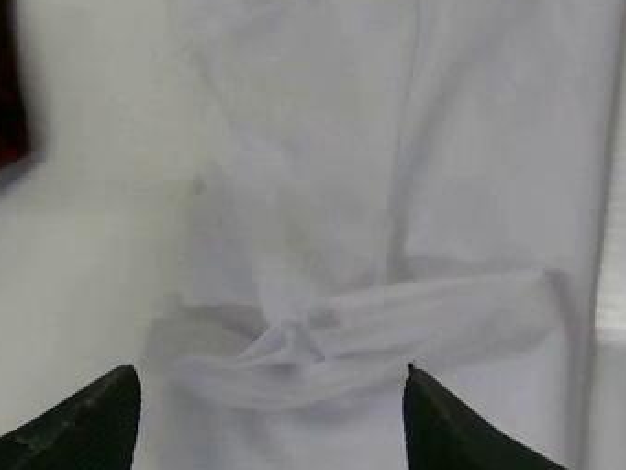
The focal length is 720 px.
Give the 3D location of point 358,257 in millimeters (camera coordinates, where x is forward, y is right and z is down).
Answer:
(345, 22, 11)

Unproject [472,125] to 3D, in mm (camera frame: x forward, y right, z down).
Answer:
(321, 70, -47)

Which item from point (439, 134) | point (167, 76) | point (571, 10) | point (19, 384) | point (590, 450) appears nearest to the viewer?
point (590, 450)

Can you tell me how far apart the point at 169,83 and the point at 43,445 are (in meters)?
0.355

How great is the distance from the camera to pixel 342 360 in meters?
0.343

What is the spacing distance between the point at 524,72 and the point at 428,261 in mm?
89

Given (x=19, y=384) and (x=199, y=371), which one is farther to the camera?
(x=19, y=384)

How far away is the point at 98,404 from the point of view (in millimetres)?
117

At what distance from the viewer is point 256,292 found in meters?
0.377

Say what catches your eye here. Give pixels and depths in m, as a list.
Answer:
- shirt (428, 188): 0.329 m

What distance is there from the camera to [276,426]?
361 mm

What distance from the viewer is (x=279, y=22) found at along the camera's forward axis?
0.386 metres

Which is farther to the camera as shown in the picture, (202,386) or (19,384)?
(19,384)

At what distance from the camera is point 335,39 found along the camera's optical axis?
36.6cm

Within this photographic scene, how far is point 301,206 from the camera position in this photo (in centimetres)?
36.6

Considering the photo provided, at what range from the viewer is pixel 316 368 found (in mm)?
352

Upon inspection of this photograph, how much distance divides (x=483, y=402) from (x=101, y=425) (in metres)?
0.218

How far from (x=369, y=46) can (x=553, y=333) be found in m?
0.160
